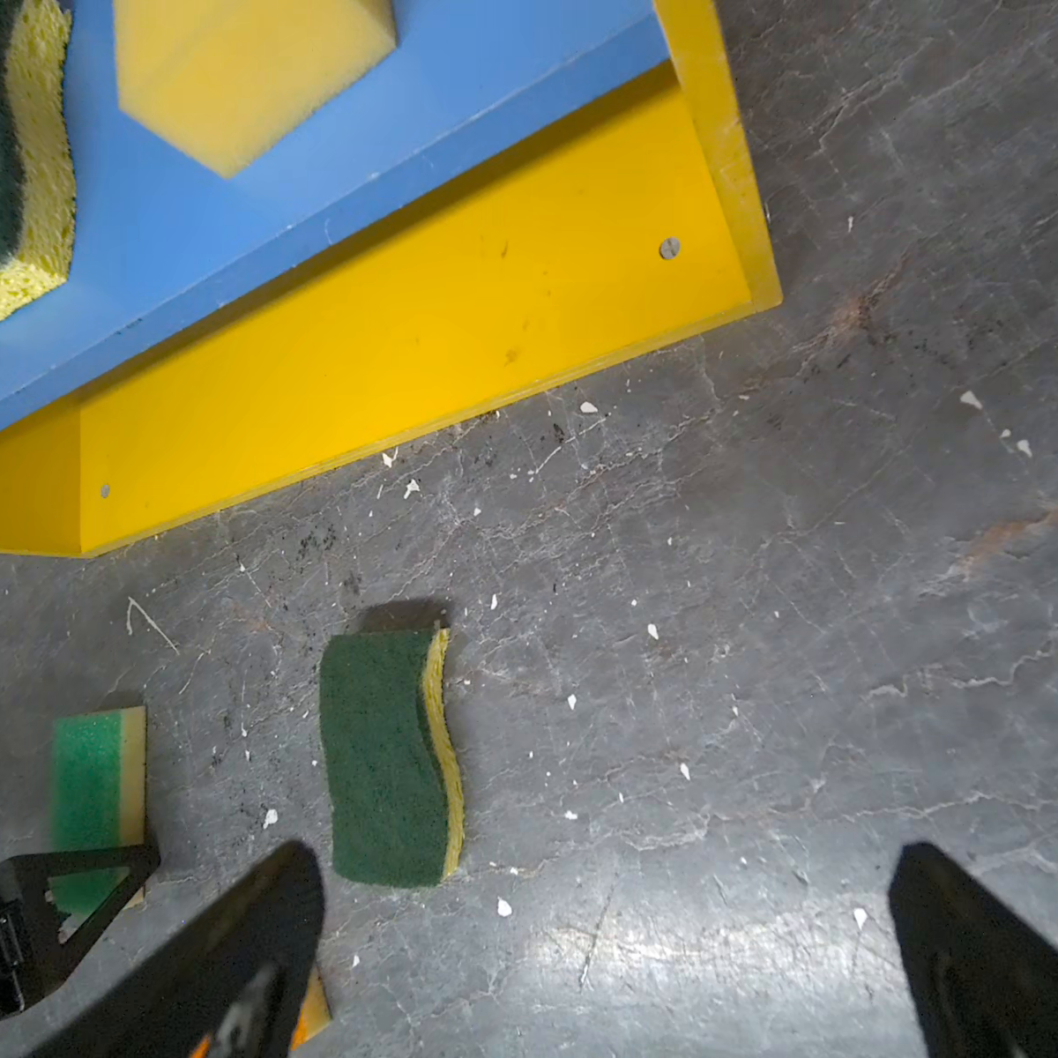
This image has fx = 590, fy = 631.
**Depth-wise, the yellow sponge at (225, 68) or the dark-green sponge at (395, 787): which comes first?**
the yellow sponge

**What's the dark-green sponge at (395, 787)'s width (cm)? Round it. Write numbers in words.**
seven centimetres

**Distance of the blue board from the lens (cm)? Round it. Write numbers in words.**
nineteen centimetres

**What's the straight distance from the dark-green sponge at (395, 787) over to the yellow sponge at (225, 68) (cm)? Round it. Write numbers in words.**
twenty-six centimetres

